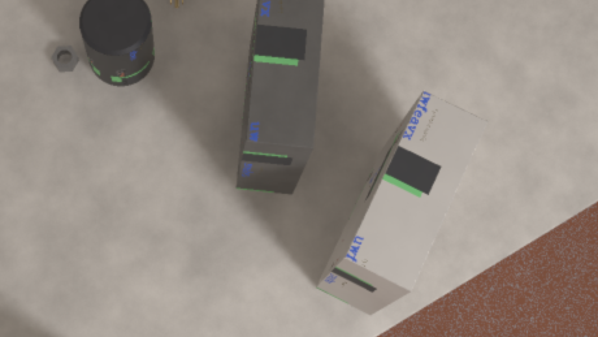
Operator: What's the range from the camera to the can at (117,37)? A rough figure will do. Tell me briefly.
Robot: 104 centimetres, roughly.
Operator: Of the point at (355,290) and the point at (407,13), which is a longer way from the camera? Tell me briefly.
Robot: The point at (407,13) is the more distant one.
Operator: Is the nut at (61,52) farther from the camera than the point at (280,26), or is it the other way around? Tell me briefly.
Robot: My answer is the nut at (61,52).
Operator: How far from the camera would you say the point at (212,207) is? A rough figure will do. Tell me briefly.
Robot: Estimated at 113 centimetres.
